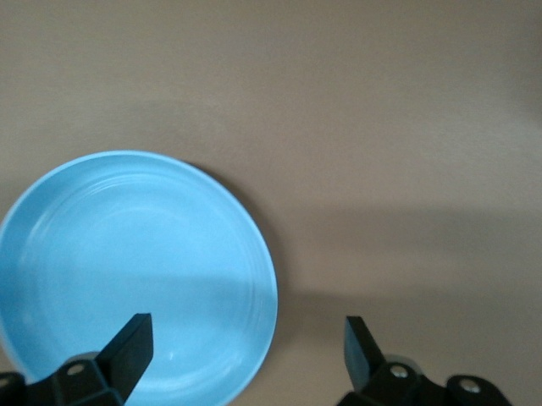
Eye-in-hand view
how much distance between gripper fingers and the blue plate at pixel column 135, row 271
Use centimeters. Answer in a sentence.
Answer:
The separation between the fingertips and the blue plate at pixel column 135, row 271 measures 11.5 centimeters.
